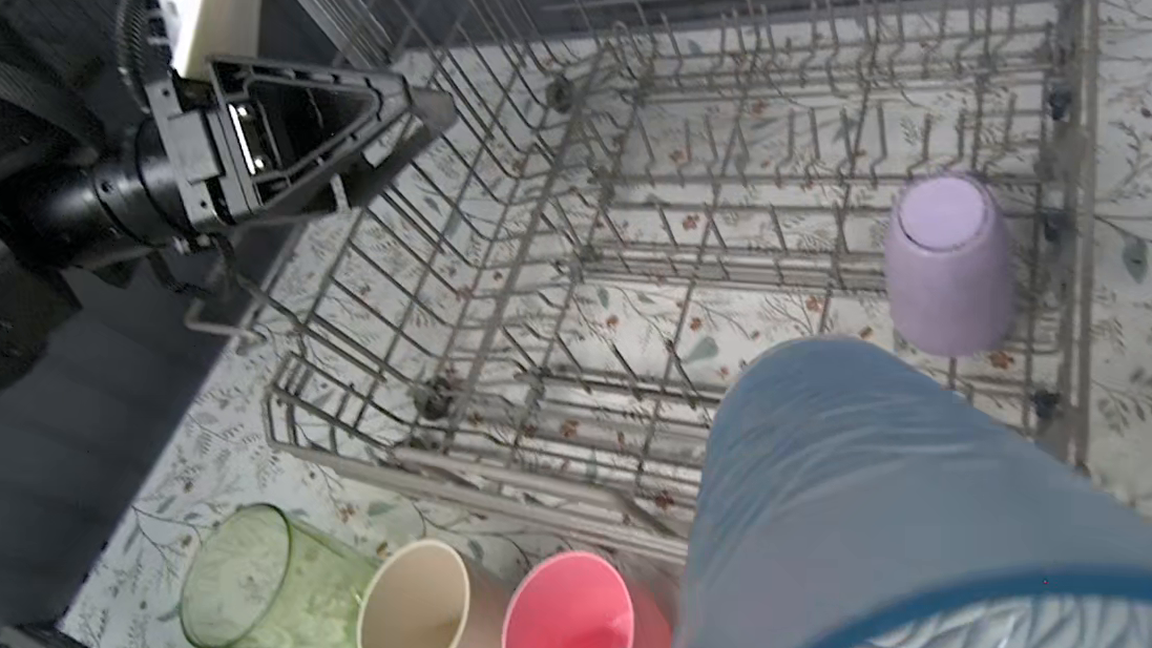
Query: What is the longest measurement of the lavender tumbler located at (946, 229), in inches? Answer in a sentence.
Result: Physically, the lavender tumbler located at (946, 229) is about 4.3 in in length.
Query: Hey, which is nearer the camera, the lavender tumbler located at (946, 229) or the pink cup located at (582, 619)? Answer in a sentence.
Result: The lavender tumbler located at (946, 229) and the pink cup located at (582, 619) differ in depth, and the closer of them is the lavender tumbler.
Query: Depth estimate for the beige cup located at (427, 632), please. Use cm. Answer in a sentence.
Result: The depth of the beige cup located at (427, 632) is 46.3 cm.
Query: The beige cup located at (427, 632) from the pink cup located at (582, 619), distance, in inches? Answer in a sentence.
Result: The pink cup located at (582, 619) lies at a distance from the beige cup located at (427, 632) of about 4.1 in.
